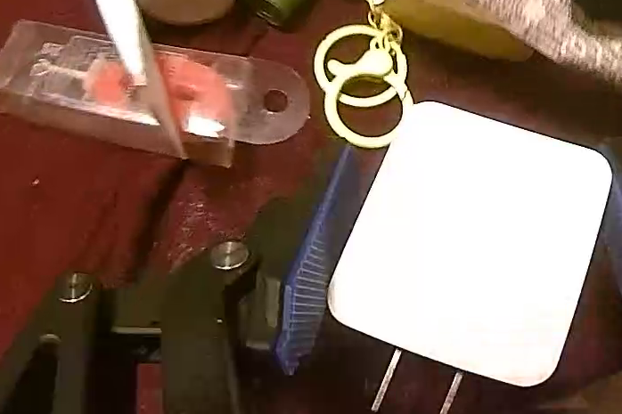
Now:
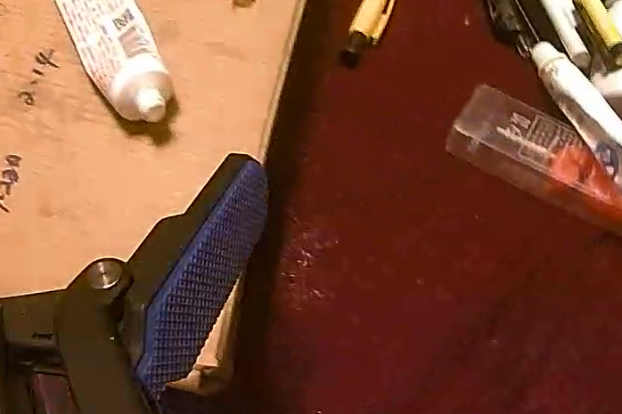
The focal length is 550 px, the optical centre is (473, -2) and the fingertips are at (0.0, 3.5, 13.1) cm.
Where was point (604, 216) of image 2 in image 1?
[163, 141]
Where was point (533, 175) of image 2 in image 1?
[71, 113]
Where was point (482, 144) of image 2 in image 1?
[12, 92]
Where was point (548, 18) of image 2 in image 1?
out of view
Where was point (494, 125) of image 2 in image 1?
[24, 66]
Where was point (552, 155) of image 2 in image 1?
[86, 80]
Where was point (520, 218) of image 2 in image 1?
[81, 170]
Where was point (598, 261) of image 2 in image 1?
[178, 202]
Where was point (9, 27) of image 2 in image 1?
out of view
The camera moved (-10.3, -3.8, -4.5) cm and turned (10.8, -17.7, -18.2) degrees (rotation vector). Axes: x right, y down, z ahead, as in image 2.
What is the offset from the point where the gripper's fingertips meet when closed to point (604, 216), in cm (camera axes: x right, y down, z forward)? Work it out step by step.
Match in image 1: (163, 141)
Lens distortion: too large to triangulate
Estimated depth ≈ 18.9 cm
Right of the camera ≈ 4.9 cm
Down from the camera ≈ 8.1 cm
Offset = (right, down, depth) - fingertips = (4.9, 8.1, 18.9) - (0.0, 3.5, 13.1) = (4.9, 4.6, 5.8) cm
Between the fingers? no
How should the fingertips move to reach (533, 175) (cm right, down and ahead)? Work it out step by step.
Match in image 1: (71, 113)
Lens distortion: too large to triangulate
Estimated depth ≈ 19.3 cm
Right of the camera ≈ 2.2 cm
Down from the camera ≈ 6.5 cm
Offset = (right, down, depth) - fingertips = (2.2, 6.5, 19.3) - (0.0, 3.5, 13.1) = (2.2, 3.0, 6.2) cm
Between the fingers? no
